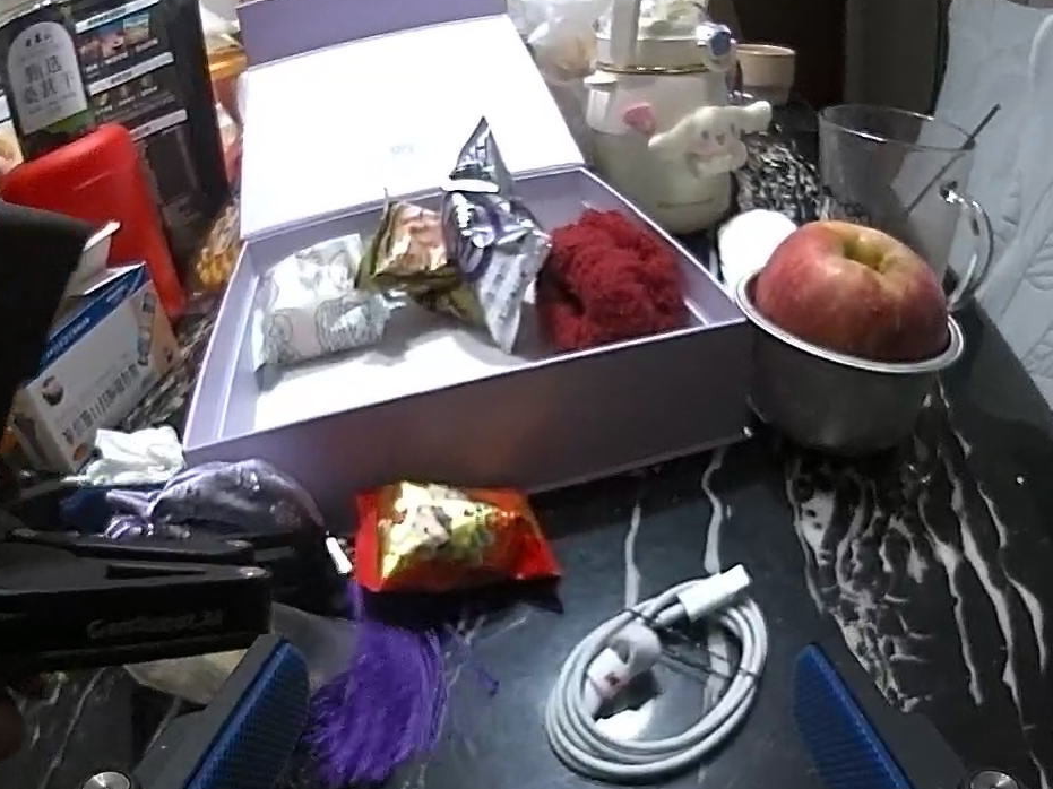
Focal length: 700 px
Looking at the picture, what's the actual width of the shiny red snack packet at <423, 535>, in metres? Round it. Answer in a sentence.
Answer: To fit around the shiny red snack packet at <423, 535>, the fingers should spread 0.03 metres.
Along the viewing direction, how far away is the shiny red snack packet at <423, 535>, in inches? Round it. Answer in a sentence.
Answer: The distance from the camera to the shiny red snack packet at <423, 535> is 9 inches.
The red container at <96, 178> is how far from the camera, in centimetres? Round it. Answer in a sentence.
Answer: The estimated depth of the red container at <96, 178> from the camera is 34 centimetres.
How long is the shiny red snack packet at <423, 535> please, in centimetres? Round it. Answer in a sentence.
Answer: The overall length of the shiny red snack packet at <423, 535> works out to 6 centimetres.
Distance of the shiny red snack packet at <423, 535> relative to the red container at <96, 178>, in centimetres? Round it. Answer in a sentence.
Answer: The distance of the red container at <96, 178> from the shiny red snack packet at <423, 535> is about 33 centimetres.
